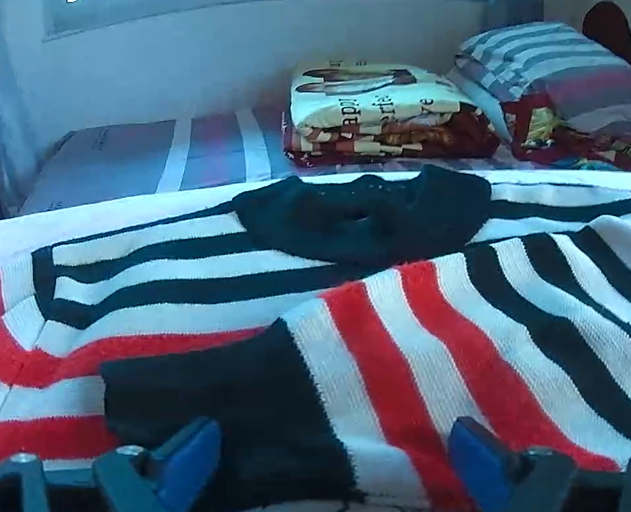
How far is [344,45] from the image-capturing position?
5.261 ft

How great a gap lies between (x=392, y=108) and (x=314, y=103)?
19.5cm

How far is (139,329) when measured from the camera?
188 mm

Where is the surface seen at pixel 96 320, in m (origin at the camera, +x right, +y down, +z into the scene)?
(-0.095, 0.026, 0.197)

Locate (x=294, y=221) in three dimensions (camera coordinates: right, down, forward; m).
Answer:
(-0.011, -0.018, 0.258)

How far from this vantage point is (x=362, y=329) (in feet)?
0.535

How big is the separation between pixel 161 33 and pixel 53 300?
5.036 ft

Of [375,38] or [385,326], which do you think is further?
[375,38]

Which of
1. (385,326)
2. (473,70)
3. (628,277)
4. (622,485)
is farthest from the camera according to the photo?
(473,70)

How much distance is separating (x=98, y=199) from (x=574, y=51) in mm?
1334

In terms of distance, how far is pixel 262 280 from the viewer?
0.721 ft

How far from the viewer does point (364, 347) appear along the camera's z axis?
0.158 m

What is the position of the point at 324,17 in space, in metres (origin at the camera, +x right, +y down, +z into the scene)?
(0.024, -0.829, 1.559)

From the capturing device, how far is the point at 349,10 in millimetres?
1563

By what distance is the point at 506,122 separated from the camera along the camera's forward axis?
1219mm

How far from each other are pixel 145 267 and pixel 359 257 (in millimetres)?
102

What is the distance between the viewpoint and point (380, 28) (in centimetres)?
160.0

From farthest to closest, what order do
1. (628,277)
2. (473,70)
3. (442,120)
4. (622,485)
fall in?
(473,70)
(442,120)
(628,277)
(622,485)

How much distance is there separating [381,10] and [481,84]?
18.36 inches

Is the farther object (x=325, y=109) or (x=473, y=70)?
(x=473, y=70)

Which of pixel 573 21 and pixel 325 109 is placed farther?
pixel 573 21

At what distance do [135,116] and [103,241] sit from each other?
149.4 centimetres

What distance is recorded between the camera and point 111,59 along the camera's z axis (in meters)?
1.475
